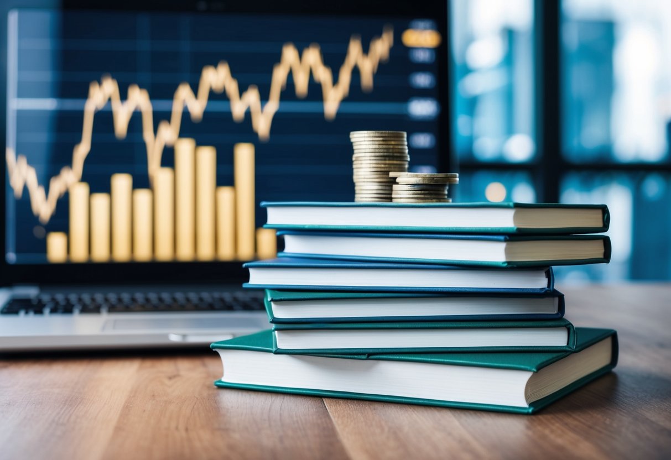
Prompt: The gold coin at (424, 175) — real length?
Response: Roughly 3.4 cm

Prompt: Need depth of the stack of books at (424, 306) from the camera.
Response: Roughly 52.6 cm

